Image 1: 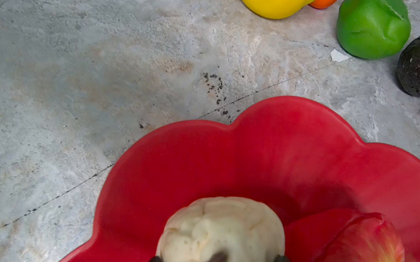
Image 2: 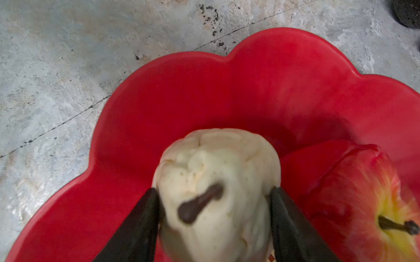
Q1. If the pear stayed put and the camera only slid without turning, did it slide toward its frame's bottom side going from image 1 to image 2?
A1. yes

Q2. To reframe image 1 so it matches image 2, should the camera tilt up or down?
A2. down

